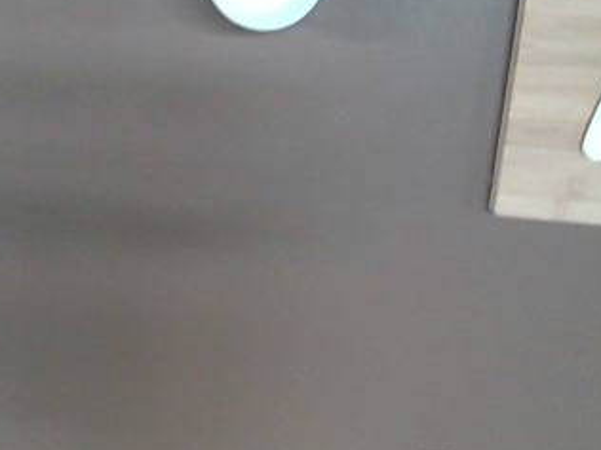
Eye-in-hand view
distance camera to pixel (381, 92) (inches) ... 22
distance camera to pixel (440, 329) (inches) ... 24
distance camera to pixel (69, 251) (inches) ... 23
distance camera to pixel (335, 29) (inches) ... 21
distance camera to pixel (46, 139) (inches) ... 22
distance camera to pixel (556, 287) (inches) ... 23
